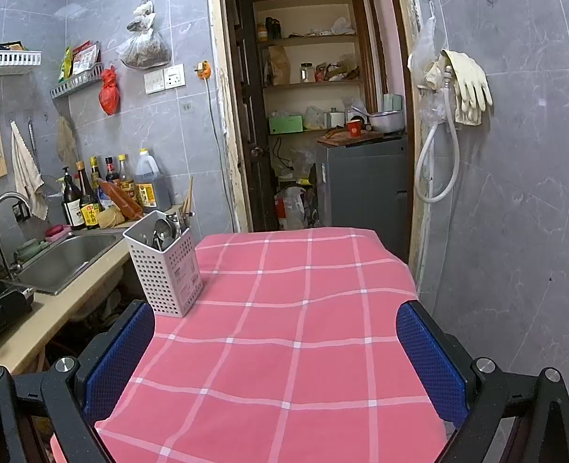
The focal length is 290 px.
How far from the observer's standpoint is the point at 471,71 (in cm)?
60.1

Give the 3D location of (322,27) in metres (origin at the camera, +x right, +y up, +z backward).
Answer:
(0.324, 1.616, -1.865)

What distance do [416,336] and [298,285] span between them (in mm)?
455

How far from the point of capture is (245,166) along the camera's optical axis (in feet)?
3.568

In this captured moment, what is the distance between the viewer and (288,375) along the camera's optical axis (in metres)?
0.344

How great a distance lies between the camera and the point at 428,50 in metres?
0.751

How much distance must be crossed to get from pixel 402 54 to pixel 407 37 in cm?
9.6

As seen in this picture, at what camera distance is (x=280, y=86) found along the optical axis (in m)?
2.029

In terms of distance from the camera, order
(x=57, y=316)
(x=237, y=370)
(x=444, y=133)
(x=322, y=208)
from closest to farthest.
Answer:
(x=237, y=370) < (x=57, y=316) < (x=444, y=133) < (x=322, y=208)

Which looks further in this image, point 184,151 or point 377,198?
point 377,198

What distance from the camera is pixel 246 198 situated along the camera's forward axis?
43.89 inches

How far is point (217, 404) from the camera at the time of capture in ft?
0.963

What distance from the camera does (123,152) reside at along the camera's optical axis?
1.032 m

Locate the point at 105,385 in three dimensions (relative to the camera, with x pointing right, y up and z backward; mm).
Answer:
(-53, -47, -66)

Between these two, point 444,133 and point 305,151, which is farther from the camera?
point 305,151

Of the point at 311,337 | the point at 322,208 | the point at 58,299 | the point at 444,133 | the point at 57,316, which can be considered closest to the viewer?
the point at 311,337

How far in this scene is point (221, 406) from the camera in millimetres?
293

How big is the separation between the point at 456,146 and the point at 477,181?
135 mm

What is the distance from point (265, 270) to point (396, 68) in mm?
1586

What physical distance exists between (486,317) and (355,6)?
2.200 meters

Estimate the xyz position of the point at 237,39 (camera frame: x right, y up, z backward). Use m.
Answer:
(-0.283, 1.200, -1.490)

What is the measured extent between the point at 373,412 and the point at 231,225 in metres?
0.939

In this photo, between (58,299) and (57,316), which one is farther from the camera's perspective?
(58,299)
